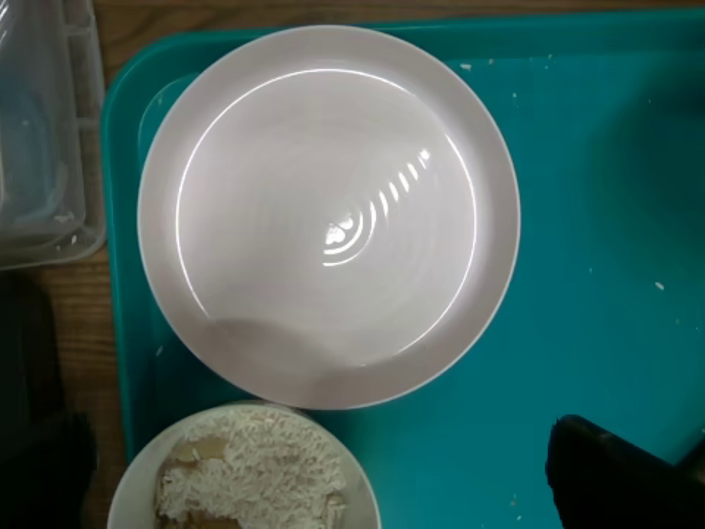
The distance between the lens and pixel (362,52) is 0.24 metres.
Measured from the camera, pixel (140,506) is 0.22 metres away.
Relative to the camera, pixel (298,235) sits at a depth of 0.25 metres.
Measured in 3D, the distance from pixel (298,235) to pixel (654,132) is 0.20 metres.
